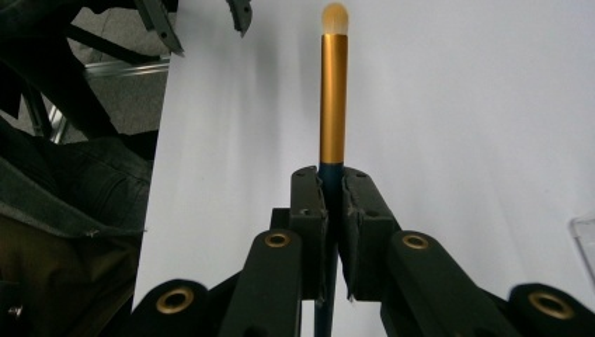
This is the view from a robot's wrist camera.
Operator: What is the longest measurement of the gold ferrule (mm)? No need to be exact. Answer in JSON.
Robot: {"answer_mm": 36}
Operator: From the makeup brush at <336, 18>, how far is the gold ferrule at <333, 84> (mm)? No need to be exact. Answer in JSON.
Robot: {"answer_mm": 18}
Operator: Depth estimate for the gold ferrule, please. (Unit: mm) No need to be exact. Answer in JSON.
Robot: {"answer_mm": 88}
